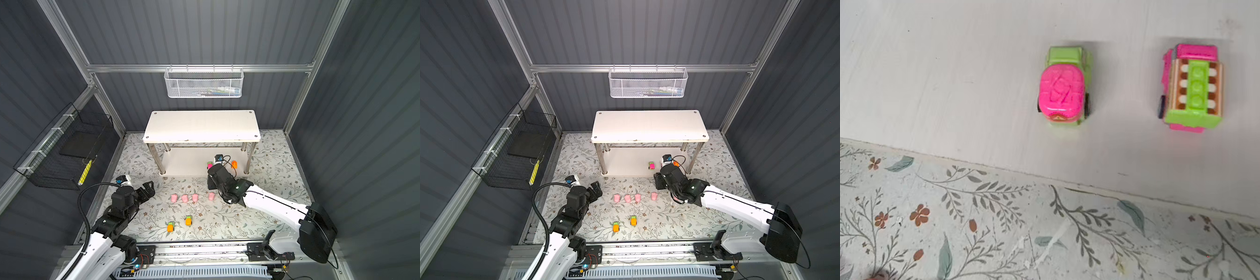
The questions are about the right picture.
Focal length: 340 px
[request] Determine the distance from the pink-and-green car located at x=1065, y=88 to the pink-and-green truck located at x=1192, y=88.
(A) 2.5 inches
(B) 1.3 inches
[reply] (A) 2.5 inches
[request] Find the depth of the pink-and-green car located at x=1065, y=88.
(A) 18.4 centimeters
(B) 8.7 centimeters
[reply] (A) 18.4 centimeters
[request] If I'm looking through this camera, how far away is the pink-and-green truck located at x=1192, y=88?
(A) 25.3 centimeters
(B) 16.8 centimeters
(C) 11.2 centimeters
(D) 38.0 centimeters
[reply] (B) 16.8 centimeters
